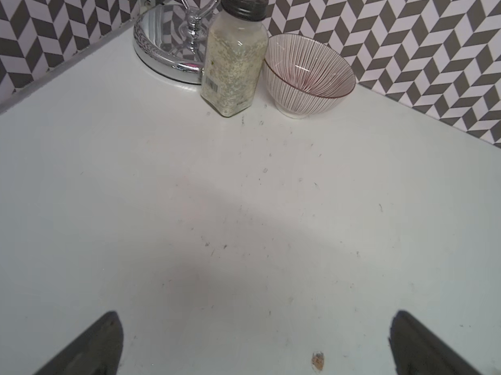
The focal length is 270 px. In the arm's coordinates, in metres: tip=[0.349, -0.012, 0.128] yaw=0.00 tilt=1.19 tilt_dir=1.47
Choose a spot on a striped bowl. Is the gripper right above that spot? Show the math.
Striped bowl: pixel (308, 73)
Where the gripper would land: (208, 371)
Offset right in the image ≈ 0.101 m
Offset up in the image ≈ 0.305 m
Image right, in the arm's axes = (cos(yaw), sin(yaw)) = (cos(0.00), sin(0.00)) = (1.000, 0.000)
Image up, in the arm's axes = (-sin(yaw), cos(yaw)) = (0.000, 1.000)
Move = offset right × image right + offset up × image up = 0.101 × (1.000, 0.000) + 0.305 × (0.000, 1.000) = (0.101, 0.305) m
Target = tip + move = (0.349, -0.012) + (0.101, 0.305) = (0.450, 0.293) m
Length of the move = √(0.101² + 0.305²) = 0.321 m
Lined up (within 0.02 m)? 0.321 ≥ 0.02, so no
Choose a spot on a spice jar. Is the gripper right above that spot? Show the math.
Spice jar: pixel (238, 36)
Where the gripper would land: (208, 371)
Offset right in the image ≈ -0.005 m (measured parallel to the ground, though from here the point appears right of the landing spot)
Offset up in the image ≈ 0.230 m
Image right, in the arm's axes = (cos(yaw), sin(yaw)) = (cos(0.00), sin(0.00)) = (1.000, 0.000)
Image up, in the arm's axes = (-sin(yaw), cos(yaw)) = (0.000, 1.000)
Move = offset right × image right + offset up × image up = -0.005 × (1.000, 0.000) + 0.230 × (0.000, 1.000) = (-0.005, 0.230) m
Target = tip + move = (0.349, -0.012) + (-0.005, 0.230) = (0.344, 0.218) m
Length of the move = √((-0.005)² + 0.230²) = 0.230 m
Lined up (within 0.02 m)? 0.230 ≥ 0.02, so no
